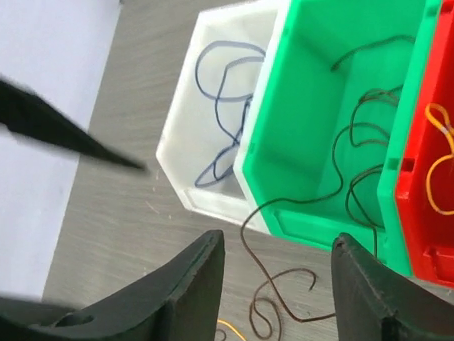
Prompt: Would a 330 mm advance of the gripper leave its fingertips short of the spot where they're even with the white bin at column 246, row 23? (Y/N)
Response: N

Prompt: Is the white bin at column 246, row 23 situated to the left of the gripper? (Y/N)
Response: Y

